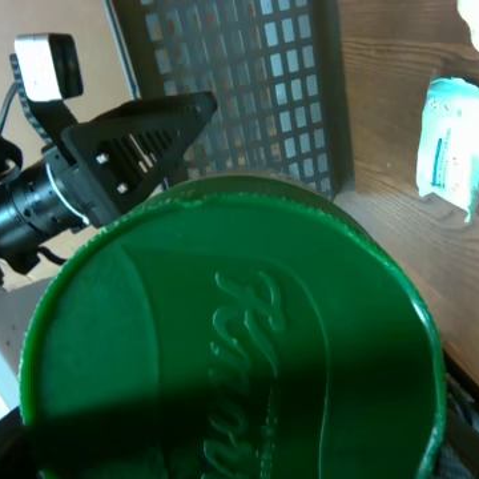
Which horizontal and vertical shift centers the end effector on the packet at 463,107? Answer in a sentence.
Centering the claw on the packet at 463,107 means moving it 17.9 centimeters right and 2.2 centimeters up.
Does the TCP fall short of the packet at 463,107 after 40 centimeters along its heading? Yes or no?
No
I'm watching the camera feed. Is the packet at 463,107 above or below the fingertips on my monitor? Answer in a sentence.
In the shot, the packet at 463,107 is above the fingertips.
